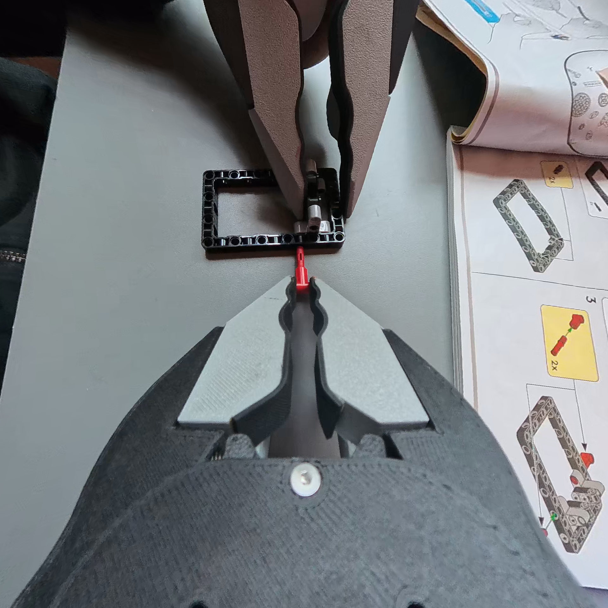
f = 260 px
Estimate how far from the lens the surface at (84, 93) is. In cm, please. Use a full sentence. From the viewpoint of this photo, the surface at (84, 93) is 18.6 cm away.
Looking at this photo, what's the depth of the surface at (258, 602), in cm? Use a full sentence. The z-distance from the camera to the surface at (258, 602) is 3.6 cm.
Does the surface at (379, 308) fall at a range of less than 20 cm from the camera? yep
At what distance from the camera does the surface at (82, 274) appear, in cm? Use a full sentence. Seen from the camera, the surface at (82, 274) lies at a depth of 15.2 cm.
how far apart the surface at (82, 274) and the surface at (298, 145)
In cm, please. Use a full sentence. The Euclidean distance from the surface at (82, 274) to the surface at (298, 145) measures 14.6 cm.
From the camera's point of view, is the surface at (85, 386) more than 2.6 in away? yep
